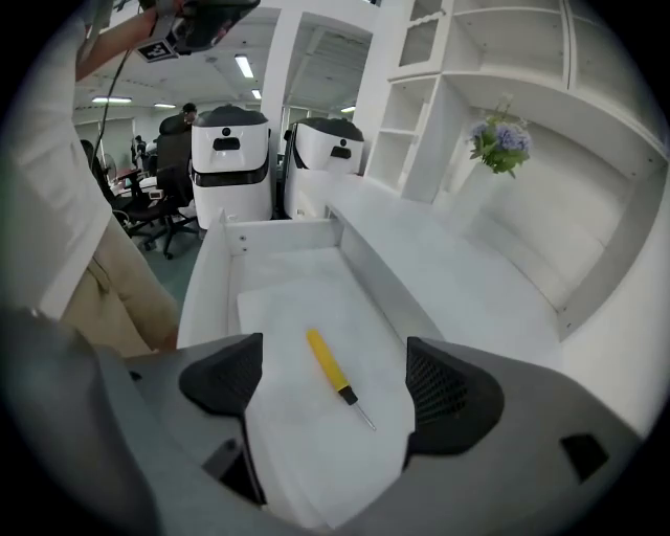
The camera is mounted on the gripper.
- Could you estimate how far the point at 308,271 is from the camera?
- 352 millimeters
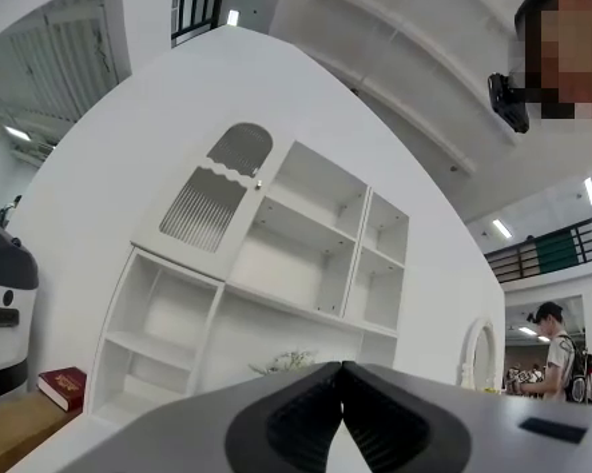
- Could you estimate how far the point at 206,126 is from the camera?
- 1100 millimeters
